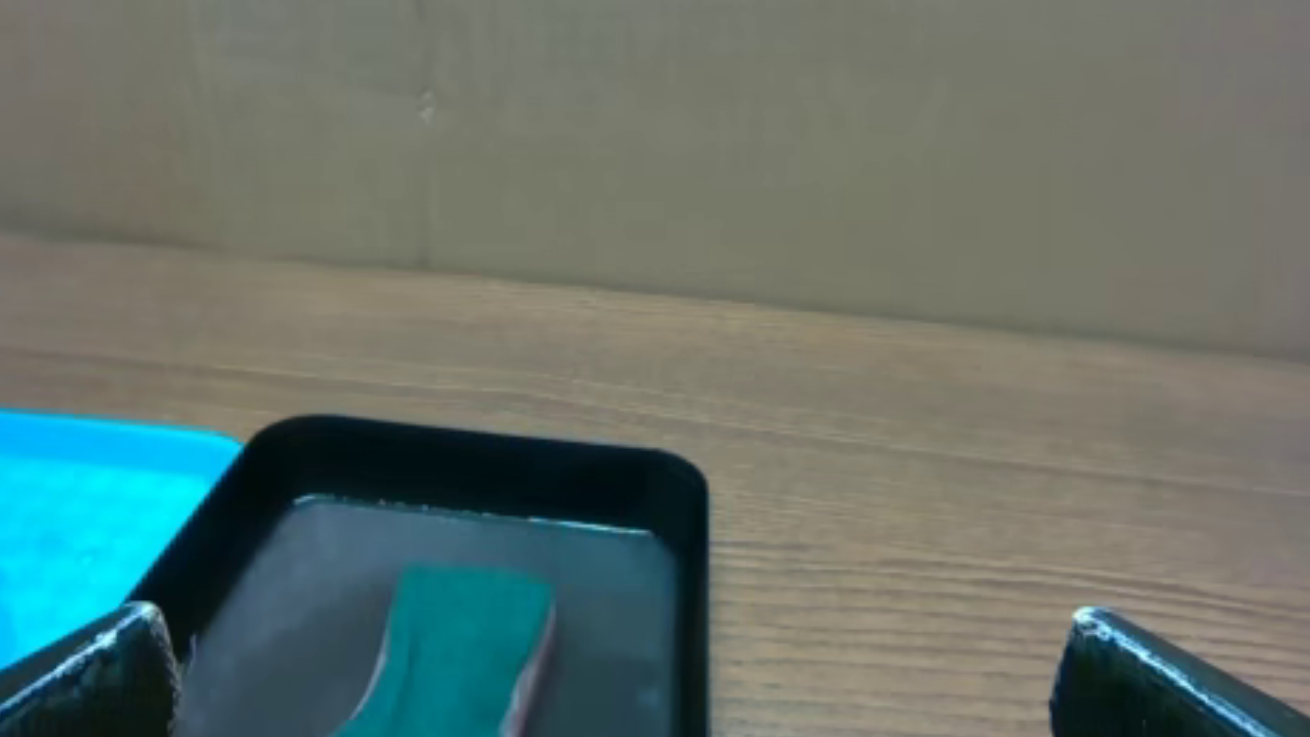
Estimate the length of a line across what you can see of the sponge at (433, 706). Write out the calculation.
Physical span ≈ 4.8 cm
Opposite edges: (367, 690), (521, 728)
Span in the image = sqrt((521 - 367)^2 + (728 - 690)^2) = 159 px
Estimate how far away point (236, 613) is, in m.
0.338
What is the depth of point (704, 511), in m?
0.355
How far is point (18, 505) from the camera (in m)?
0.381
